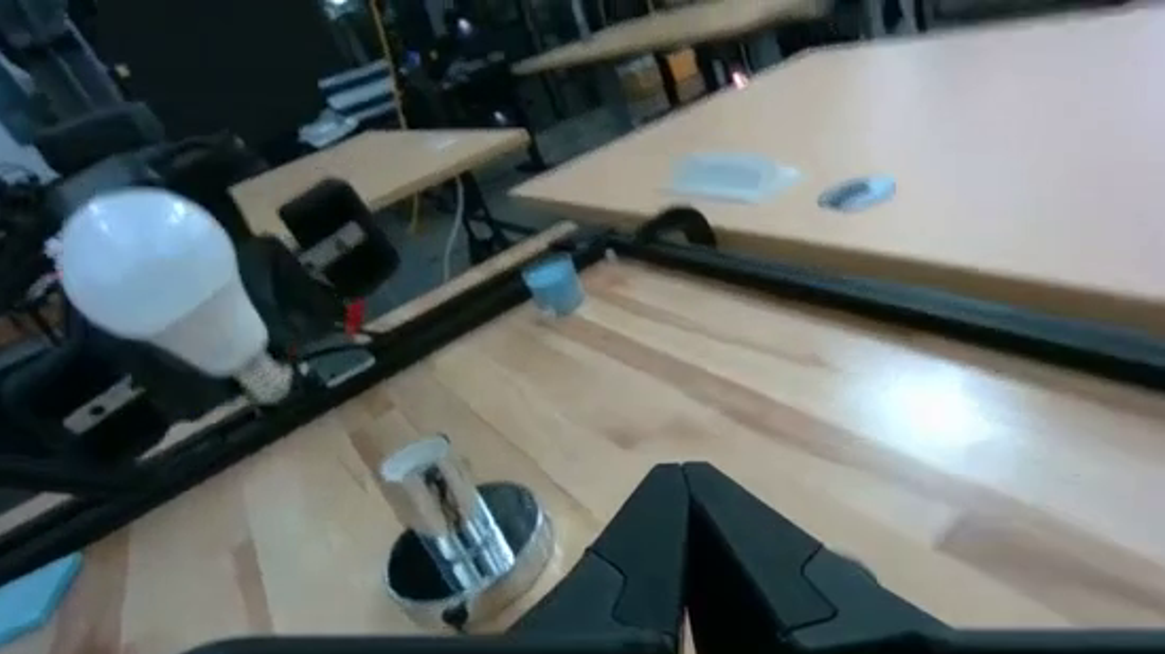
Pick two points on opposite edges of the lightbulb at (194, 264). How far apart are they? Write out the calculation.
Actual size ≈ 5.5 cm
Edge pixels: (158, 345), (215, 220)
Size in the image = √((215 - 158)² + (345 - 220)²) = 137 px
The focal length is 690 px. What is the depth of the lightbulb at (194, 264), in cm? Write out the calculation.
Depth = focal length × actual size / size in the image = 690 × 5.5 / 137 = 27.7 cm
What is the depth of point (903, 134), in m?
0.792
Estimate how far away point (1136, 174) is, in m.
0.542
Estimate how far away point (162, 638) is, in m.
0.432
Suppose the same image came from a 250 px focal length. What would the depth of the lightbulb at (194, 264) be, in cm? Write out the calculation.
Depth = focal length × actual size / size in the image = 250 × 5.5 / 137 = 10.0 cm
